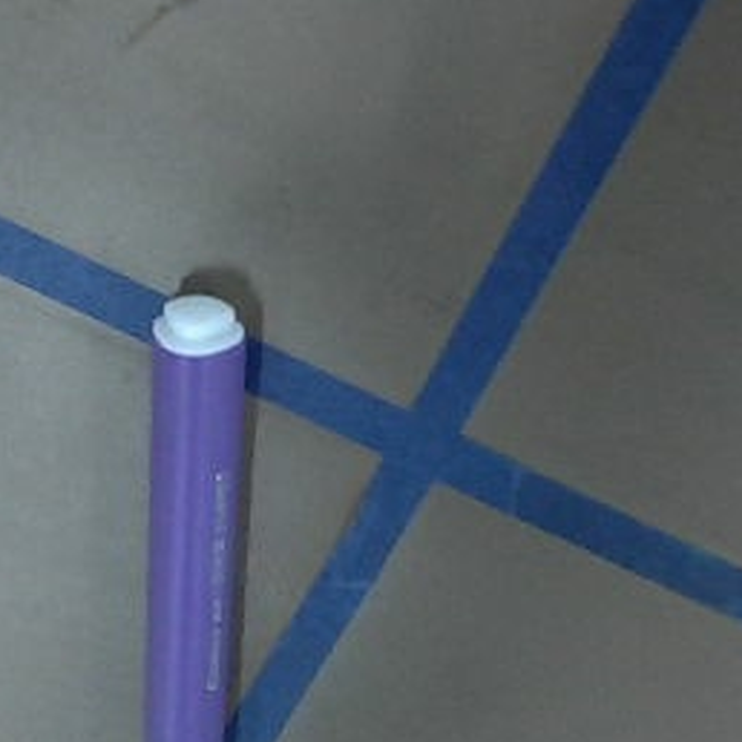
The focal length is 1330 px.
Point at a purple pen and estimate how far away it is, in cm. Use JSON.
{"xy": [199, 358], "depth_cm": 22.1}
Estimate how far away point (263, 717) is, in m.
0.266
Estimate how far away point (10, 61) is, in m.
0.218
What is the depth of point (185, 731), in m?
0.255
